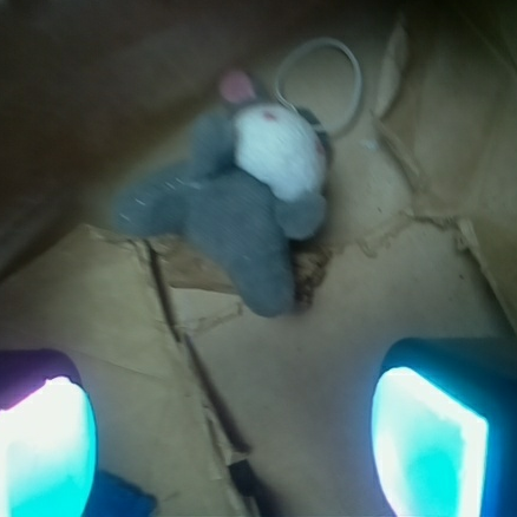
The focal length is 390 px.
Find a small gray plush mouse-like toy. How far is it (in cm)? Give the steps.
Position in the image: (246, 195)
Opposite edges: (205, 253), (290, 111)
Span in pixels = sqrt((290 - 205)**2 + (253 - 111)**2) = 165 px
Real span ~ 4.7 cm
Distance = focal length * real span / span in pixels = 390 * 4.7 / 165 = 11.1 cm
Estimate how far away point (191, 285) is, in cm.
14.8
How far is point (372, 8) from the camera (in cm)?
13.0
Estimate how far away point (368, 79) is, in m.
0.132
